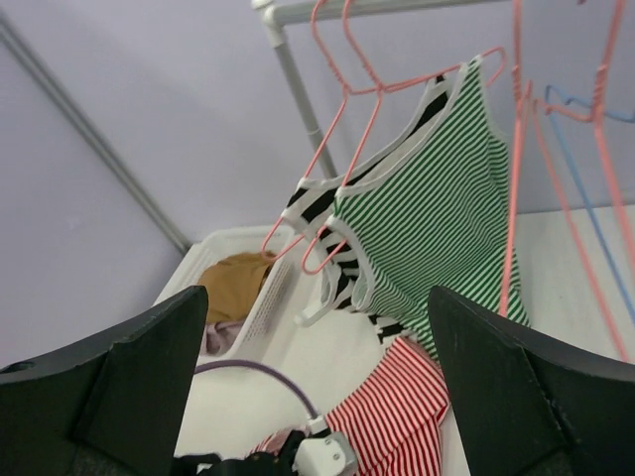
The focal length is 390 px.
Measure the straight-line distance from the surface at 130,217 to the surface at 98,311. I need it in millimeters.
257 millimeters
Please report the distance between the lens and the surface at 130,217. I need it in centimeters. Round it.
104 centimeters
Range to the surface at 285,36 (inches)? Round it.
20 inches
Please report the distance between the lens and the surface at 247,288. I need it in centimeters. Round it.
82 centimeters
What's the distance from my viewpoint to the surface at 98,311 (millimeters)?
946 millimeters
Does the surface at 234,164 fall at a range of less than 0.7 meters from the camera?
no
